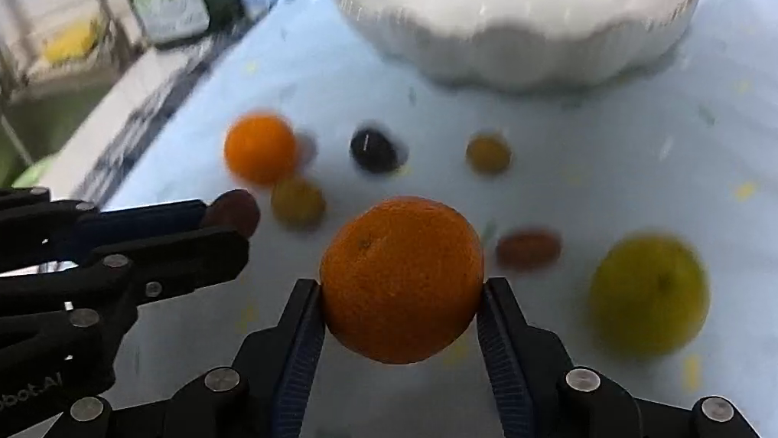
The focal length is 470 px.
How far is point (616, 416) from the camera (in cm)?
6.4
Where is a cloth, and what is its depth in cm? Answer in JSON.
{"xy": [776, 248], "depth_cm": 17.4}
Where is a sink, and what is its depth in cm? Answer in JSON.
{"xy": [11, 125], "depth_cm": 55.2}
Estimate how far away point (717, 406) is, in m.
0.062
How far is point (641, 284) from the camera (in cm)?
14.3
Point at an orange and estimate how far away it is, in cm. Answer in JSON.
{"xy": [402, 279], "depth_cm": 10.5}
